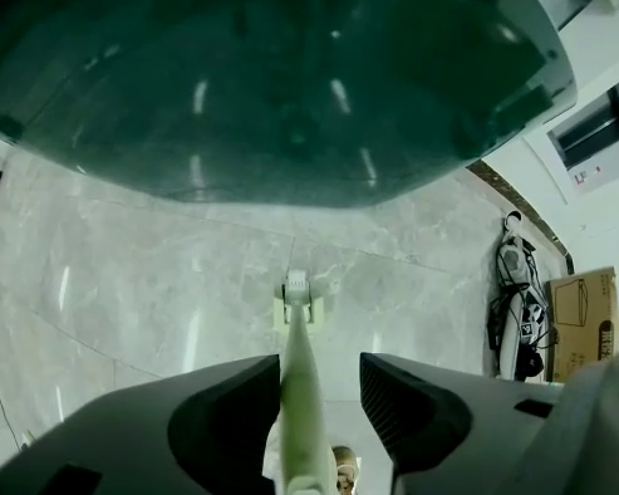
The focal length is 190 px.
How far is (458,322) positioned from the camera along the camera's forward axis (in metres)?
0.515

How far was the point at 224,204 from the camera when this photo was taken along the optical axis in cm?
48.2

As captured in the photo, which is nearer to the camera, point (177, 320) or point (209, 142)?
point (209, 142)

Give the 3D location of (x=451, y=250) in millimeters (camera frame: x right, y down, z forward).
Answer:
(515, 4, 587)

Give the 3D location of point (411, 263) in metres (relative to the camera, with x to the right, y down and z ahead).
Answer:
(0.312, 0.045, 0.534)

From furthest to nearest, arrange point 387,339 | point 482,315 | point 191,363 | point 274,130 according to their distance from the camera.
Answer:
point 482,315 > point 387,339 > point 191,363 > point 274,130

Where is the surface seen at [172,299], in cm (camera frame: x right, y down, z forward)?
(-33.3, 12.0, 39.7)

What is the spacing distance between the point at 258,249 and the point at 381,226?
1.179 ft

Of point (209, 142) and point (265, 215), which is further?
point (265, 215)

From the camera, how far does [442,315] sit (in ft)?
1.666

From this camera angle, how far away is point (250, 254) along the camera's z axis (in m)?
0.461

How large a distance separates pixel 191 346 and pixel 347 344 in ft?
1.254

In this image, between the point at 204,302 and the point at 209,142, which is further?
the point at 204,302

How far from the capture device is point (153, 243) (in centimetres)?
42.1

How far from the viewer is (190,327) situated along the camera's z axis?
1.278 feet

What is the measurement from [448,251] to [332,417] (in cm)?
65.2

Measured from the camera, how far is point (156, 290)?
15.49 inches

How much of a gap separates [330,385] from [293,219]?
1.451 ft

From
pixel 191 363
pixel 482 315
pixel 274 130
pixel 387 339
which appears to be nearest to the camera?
pixel 274 130

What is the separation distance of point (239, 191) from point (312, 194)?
0.166 metres

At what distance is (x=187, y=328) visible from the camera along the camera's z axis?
1.271 feet

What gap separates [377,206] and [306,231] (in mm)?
241

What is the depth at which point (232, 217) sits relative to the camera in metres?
0.477
